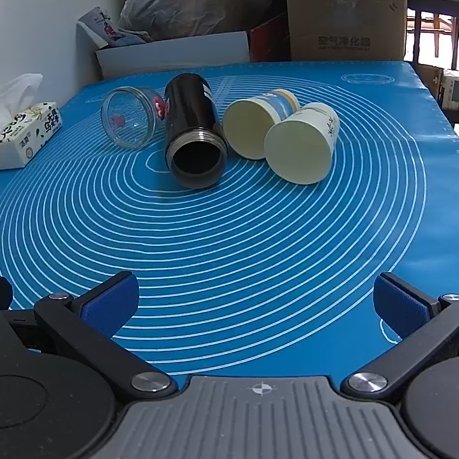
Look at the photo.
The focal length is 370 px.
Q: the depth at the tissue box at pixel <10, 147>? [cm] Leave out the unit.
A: 44.5
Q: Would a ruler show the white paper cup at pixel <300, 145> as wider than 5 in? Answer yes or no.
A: No
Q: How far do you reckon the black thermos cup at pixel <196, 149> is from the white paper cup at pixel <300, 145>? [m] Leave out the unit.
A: 0.105
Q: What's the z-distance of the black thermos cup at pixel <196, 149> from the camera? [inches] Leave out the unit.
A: 14.5
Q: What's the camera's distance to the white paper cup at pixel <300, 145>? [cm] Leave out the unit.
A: 34.8
